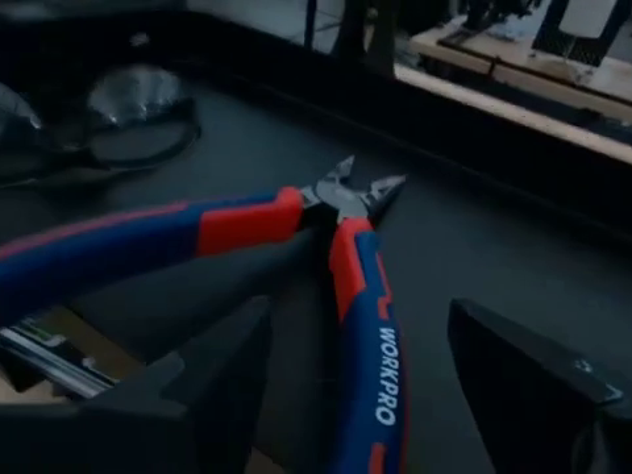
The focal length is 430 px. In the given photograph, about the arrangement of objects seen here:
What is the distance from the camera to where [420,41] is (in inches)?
75.94

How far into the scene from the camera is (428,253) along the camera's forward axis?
19.9 centimetres

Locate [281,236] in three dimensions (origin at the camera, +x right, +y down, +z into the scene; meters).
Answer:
(-0.013, 0.000, 0.158)

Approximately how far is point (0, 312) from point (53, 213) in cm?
9.5

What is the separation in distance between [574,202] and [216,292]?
0.673 ft

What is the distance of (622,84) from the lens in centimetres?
179.3

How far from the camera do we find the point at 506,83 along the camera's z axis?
188.8cm

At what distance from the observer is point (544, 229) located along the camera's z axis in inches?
8.97

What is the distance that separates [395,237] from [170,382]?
15.4 cm

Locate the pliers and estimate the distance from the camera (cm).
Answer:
[350, 269], 13.4 cm

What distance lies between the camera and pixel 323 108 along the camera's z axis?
294 millimetres

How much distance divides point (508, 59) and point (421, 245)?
196.8cm

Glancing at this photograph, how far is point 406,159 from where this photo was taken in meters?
0.262

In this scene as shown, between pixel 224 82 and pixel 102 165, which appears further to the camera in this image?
pixel 224 82

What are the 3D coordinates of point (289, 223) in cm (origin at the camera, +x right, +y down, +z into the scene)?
(-1.0, -0.5, 15.8)

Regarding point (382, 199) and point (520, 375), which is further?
point (382, 199)

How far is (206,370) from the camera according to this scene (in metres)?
0.067

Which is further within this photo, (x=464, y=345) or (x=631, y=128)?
(x=631, y=128)
